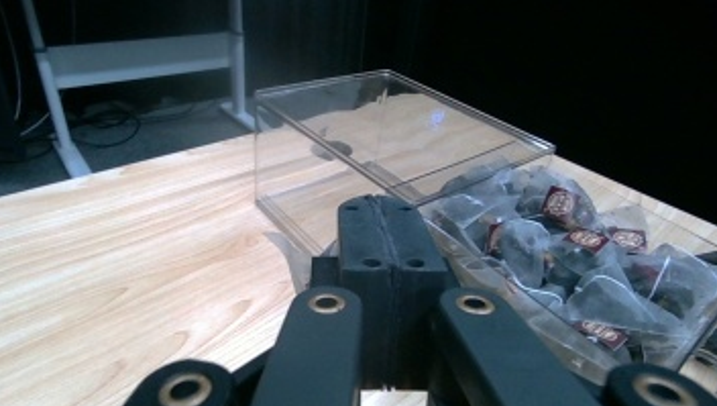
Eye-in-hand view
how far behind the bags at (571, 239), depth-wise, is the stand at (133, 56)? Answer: 1312 mm.
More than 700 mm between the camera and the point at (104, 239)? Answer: No.
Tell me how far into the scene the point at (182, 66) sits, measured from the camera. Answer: 1716 mm.
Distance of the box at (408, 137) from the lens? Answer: 452 mm.
